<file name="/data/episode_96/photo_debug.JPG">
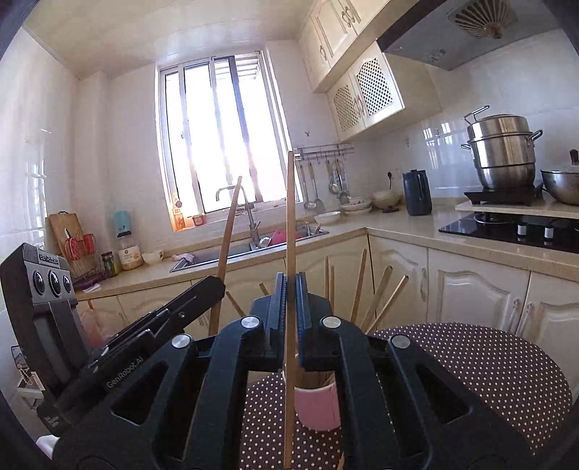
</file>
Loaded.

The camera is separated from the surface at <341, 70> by 118 cm.
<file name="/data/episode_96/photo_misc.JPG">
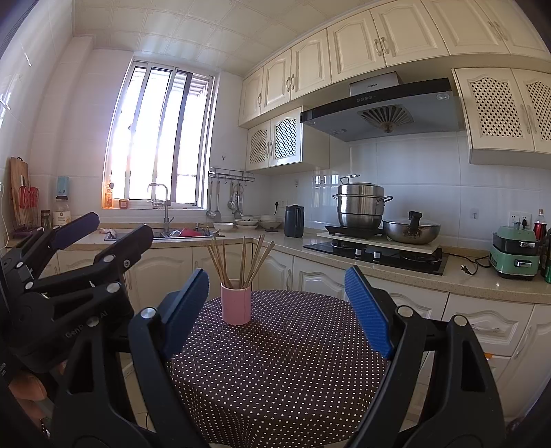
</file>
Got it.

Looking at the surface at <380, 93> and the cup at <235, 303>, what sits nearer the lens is the cup at <235, 303>.
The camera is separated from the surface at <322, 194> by 172 cm.
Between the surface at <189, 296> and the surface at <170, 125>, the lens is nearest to the surface at <189, 296>.
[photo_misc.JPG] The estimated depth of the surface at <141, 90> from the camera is 137 cm.
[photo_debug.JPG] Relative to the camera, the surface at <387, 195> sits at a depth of 146 cm.
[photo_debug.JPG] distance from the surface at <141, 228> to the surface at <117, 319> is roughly 69 cm
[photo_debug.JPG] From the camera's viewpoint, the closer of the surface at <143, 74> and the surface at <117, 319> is the surface at <117, 319>.
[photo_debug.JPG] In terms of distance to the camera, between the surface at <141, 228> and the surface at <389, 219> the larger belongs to the surface at <141, 228>.
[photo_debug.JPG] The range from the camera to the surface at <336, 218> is 135 cm.
